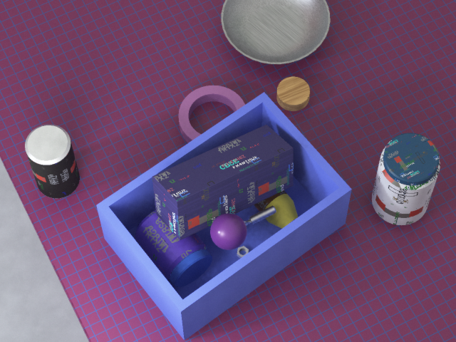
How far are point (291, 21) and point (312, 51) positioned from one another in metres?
0.09

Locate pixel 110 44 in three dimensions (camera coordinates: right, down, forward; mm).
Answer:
(-191, -204, 1995)

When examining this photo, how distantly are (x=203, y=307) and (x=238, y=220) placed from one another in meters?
0.13

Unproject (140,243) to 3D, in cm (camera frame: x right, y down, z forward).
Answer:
(-12.8, 10.5, 179.0)

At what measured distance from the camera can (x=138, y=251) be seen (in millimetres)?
1703

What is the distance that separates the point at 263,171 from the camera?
175.4 cm

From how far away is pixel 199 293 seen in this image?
1.68 m

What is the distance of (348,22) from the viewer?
2.01 meters

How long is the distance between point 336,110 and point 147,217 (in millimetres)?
366

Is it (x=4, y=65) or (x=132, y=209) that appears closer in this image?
(x=132, y=209)

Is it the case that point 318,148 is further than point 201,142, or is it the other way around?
point 318,148

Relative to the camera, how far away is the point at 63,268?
182.2 cm

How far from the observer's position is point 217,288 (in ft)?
5.55

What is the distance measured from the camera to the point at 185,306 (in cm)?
166.7

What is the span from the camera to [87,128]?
75.84 inches

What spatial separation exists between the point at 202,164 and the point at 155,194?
79mm

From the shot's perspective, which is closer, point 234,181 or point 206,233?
point 234,181
